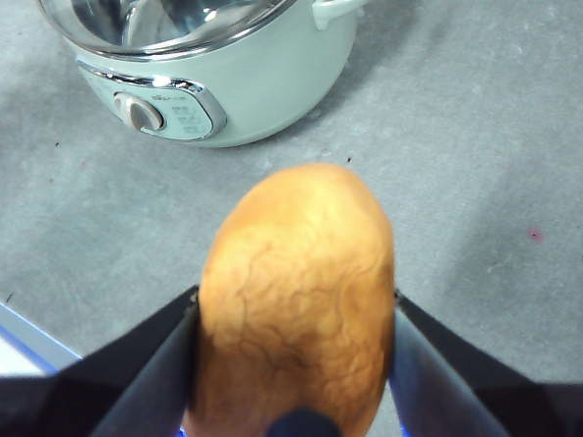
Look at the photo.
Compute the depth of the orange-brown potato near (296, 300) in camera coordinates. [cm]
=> 9.5cm or so.
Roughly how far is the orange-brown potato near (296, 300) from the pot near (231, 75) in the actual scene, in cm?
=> Around 25.5cm, point to point.
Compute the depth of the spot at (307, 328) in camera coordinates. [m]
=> 0.095m or so.
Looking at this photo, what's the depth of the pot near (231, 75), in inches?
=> Its depth is about 12.4in.
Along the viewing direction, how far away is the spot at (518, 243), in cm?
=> I'd estimate 33.9cm.
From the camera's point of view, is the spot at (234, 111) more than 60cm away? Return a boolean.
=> false
